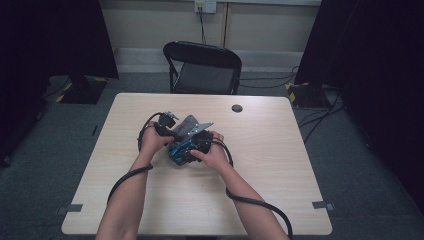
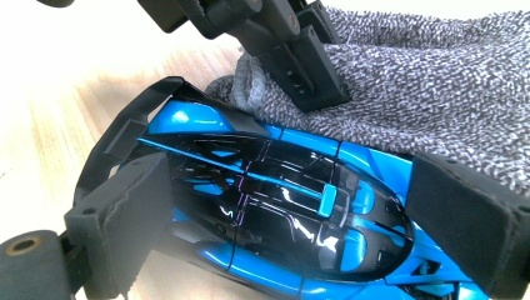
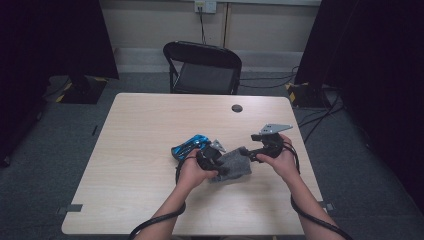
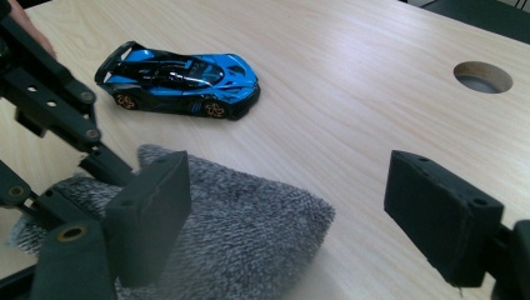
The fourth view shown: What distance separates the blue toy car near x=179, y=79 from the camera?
24.6 centimeters.
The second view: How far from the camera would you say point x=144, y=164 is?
7.7 centimeters.
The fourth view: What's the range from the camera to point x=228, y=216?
16.5 centimeters.
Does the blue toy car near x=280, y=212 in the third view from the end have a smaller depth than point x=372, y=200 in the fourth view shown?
Yes.
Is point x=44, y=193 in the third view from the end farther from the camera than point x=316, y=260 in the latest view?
No.
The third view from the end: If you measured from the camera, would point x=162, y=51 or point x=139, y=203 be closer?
Point x=139, y=203.
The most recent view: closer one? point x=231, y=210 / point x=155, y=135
Point x=231, y=210.
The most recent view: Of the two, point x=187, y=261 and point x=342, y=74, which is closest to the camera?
Point x=187, y=261.
